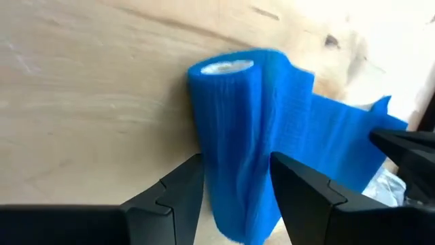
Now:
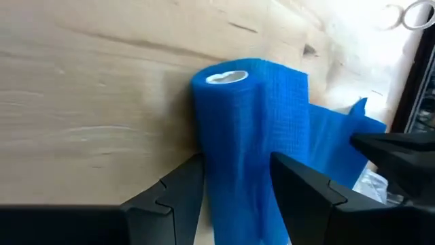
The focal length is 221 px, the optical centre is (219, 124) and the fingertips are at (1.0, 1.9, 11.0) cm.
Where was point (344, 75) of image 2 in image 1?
[368, 70]
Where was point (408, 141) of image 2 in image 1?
[432, 140]
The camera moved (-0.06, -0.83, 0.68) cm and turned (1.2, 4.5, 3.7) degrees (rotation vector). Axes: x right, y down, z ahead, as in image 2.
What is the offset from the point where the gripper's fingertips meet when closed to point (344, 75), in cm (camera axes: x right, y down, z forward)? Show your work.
In image 1: (368, 70)
Lens distortion: small
Corrected for the turn = (368, 70) rotated by (-1.2, -4.5, -3.7) degrees = (340, 69)
Disparity in y = 69 − 75 = -6 px, too small to triangulate
Estimated depth ≈ 21.7 cm
Right of the camera ≈ 12.5 cm
Down from the camera ≈ -4.8 cm
Offset = (right, down, depth) − fingertips = (12.5, -4.8, 21.7) − (1.0, 1.9, 11.0) = (11.5, -6.7, 10.7) cm
Between the fingers? no
